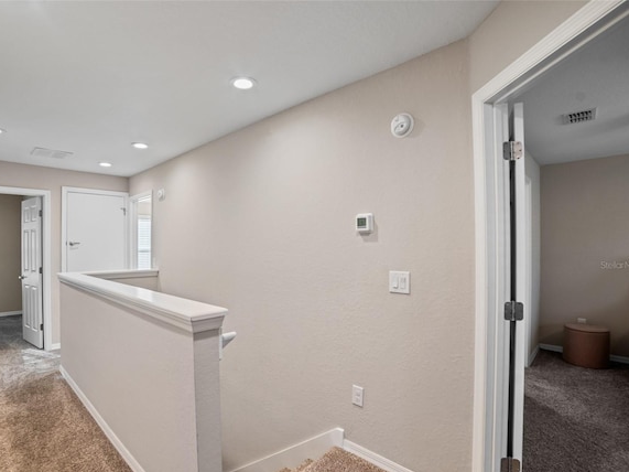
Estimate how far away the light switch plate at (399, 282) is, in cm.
193.1
